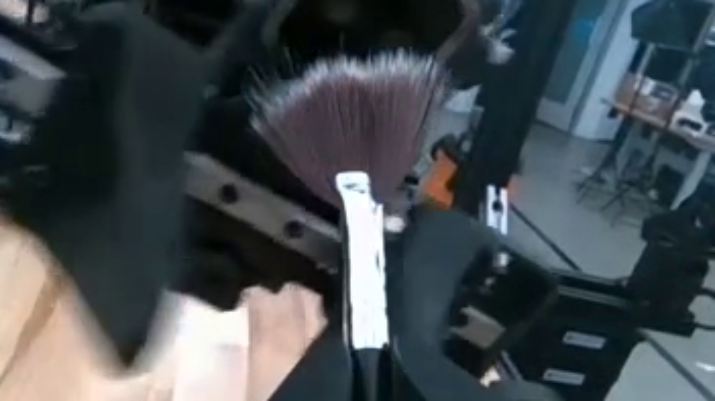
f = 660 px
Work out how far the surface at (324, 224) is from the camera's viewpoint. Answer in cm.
about 17.7 cm
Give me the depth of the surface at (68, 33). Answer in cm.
about 14.4 cm
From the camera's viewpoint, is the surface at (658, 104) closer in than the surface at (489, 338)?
no
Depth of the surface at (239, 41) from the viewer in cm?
about 16.8 cm
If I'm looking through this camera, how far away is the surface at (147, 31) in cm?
about 14.3 cm
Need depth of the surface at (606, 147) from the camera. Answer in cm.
about 438.3 cm
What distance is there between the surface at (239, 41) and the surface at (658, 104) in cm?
about 440.9 cm
